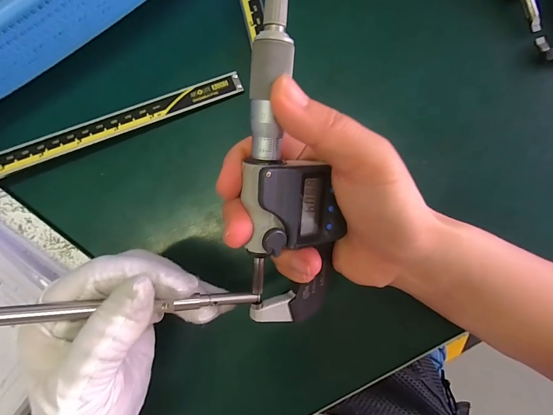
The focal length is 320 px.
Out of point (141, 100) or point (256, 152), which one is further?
point (141, 100)

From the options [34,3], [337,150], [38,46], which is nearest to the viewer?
[337,150]

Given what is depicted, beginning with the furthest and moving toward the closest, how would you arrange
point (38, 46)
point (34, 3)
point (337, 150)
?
point (38, 46), point (34, 3), point (337, 150)

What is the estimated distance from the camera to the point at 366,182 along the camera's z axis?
0.14 meters

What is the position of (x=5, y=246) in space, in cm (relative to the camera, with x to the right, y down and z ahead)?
(-18.5, 2.6, 22.6)

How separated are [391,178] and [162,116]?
17.1 cm

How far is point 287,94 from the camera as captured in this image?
0.12 metres

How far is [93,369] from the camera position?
135mm

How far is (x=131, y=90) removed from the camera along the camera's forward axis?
9.22 inches

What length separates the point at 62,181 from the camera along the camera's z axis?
240 millimetres

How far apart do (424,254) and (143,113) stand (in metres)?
0.20

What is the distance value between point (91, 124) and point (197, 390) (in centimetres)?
21.5

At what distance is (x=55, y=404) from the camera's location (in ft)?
0.44

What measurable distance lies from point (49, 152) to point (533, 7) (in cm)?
35.9

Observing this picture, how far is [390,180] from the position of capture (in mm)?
133

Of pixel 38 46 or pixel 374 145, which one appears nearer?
pixel 374 145

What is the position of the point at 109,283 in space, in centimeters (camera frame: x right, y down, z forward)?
(-7.6, 3.4, 15.0)

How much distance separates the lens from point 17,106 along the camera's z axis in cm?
23.5

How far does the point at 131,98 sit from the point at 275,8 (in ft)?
0.47

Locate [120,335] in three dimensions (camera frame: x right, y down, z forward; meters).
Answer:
(-0.066, 0.054, 0.140)

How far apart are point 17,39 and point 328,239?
0.22 metres

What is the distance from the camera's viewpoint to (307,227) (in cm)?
16.4

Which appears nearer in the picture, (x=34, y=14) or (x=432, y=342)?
(x=34, y=14)
